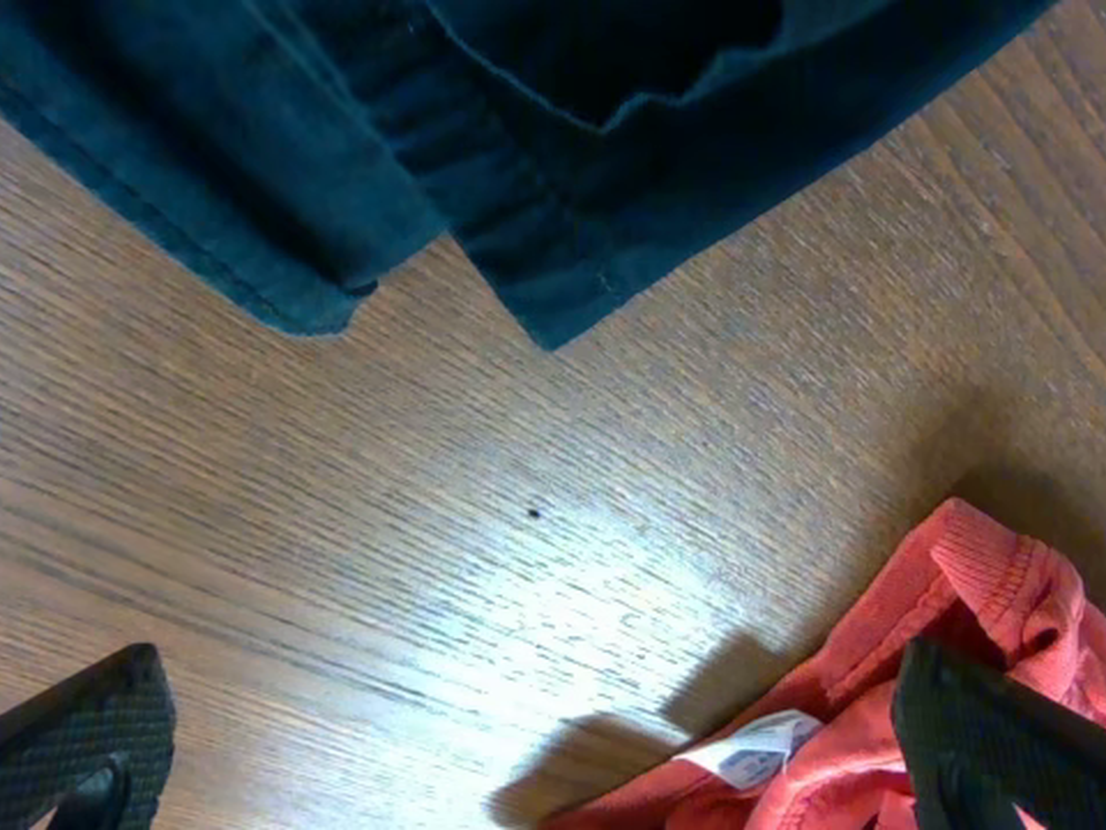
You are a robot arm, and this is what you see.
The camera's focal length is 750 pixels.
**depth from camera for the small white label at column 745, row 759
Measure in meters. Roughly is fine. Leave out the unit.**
0.20

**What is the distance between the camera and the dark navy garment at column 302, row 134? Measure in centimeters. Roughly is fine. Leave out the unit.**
9

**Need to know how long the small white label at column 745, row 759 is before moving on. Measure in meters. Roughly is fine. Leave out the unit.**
0.03

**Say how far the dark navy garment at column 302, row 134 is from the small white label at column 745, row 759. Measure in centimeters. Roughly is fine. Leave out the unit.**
19

